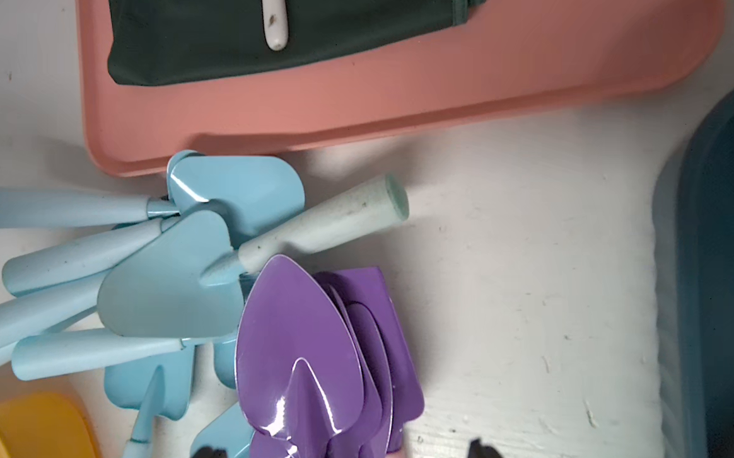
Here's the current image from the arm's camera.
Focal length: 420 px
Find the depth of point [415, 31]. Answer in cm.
Around 23.7 cm.

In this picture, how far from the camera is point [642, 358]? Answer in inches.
Roughly 8.7 in from the viewpoint.

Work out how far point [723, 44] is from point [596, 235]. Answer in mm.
Estimated: 100 mm.

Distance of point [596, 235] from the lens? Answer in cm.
I'd say 22.7 cm.

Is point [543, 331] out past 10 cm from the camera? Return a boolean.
True

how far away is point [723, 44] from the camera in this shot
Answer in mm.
Depth: 211 mm.

